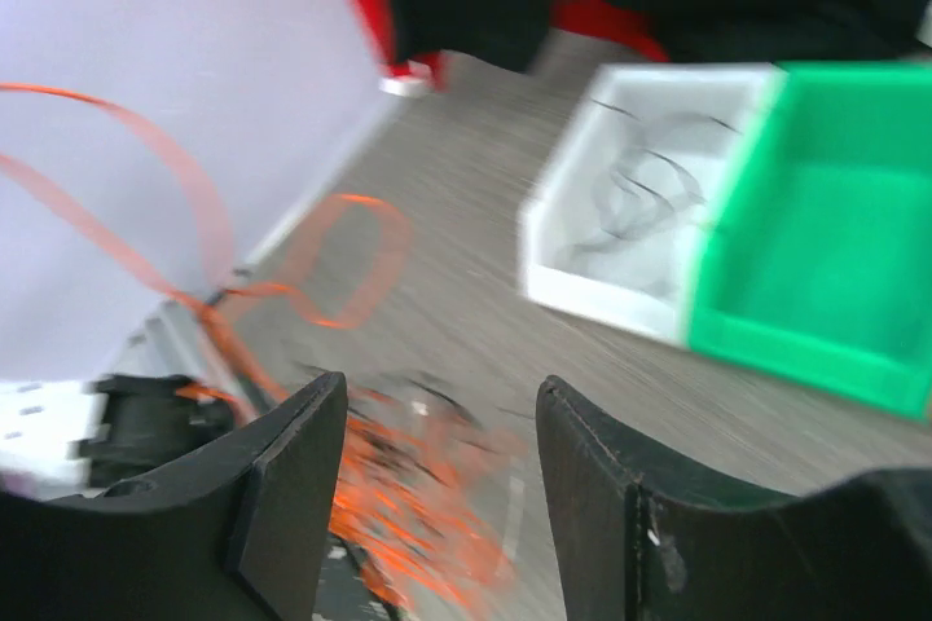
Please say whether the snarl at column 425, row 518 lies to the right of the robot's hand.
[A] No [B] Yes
[A]

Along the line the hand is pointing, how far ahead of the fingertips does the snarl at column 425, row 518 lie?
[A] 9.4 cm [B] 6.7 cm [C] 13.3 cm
[B]

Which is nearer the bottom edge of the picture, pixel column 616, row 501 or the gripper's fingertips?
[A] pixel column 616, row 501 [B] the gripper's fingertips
[A]

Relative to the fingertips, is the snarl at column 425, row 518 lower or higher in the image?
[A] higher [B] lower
[B]

